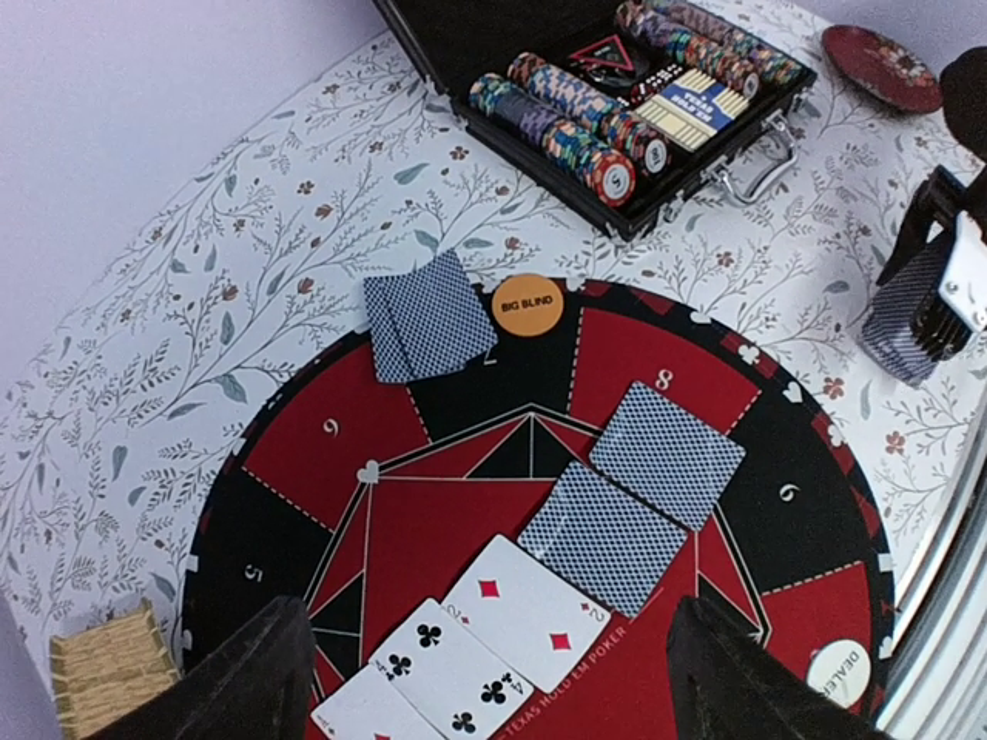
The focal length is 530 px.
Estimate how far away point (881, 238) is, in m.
0.348
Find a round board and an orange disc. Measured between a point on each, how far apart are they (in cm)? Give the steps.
Round board: pixel (364, 489), depth: about 32.5 cm
Orange disc: pixel (526, 299), depth: about 35.7 cm
Offset across the image: about 16.3 cm
Depth offset = 35.7 - 32.5 = 3.2 cm
Total distance = sqrt(offset across the image^2 + depth offset^2) = sqrt(16.3^2 + 3.2^2) = 16.6 cm
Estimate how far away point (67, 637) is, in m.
0.276
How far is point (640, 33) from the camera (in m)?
0.428
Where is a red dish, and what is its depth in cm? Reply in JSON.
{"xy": [869, 57], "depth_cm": 42.5}
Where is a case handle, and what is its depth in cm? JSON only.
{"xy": [776, 124], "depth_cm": 37.6}
